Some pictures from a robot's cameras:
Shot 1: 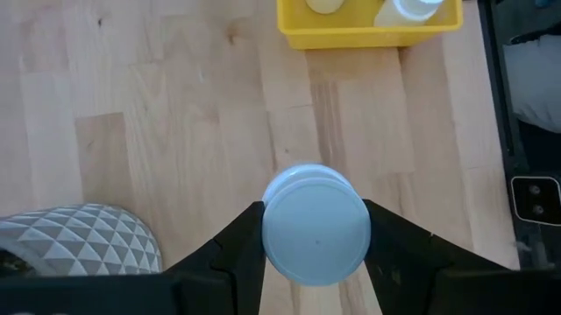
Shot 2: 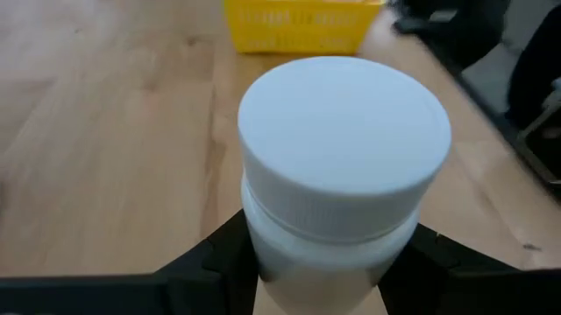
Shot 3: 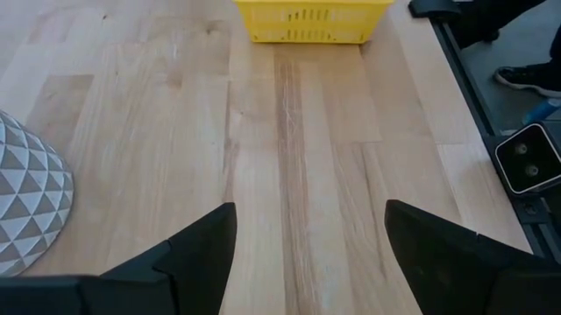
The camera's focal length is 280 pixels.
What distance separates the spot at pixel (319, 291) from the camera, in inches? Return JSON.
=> {"value_in": 7.7}
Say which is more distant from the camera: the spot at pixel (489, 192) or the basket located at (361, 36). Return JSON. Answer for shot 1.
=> {"value": "spot at pixel (489, 192)"}
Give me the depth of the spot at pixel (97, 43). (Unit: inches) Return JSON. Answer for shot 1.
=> {"value_in": 10.9}
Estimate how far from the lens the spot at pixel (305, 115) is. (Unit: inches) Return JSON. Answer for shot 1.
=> {"value_in": 11.1}
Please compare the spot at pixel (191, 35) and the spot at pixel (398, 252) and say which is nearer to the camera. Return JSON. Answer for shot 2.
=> {"value": "spot at pixel (398, 252)"}
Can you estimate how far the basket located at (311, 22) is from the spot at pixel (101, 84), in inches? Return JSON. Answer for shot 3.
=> {"value_in": 8.7}
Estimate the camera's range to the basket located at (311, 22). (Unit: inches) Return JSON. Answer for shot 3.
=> {"value_in": 11.2}
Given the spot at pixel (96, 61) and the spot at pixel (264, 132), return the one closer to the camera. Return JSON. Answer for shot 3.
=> {"value": "spot at pixel (264, 132)"}
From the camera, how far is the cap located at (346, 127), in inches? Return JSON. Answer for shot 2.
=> {"value_in": 1.9}
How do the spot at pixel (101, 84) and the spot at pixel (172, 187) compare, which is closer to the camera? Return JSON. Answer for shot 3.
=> {"value": "spot at pixel (172, 187)"}
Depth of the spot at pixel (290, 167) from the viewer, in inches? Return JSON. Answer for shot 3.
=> {"value_in": 9.5}
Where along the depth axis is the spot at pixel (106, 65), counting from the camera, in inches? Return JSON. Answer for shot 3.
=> {"value_in": 11.7}
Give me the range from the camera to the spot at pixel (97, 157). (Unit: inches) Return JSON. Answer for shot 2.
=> {"value_in": 8.1}
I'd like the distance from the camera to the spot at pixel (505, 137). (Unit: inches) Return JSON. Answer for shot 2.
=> {"value_in": 8.9}
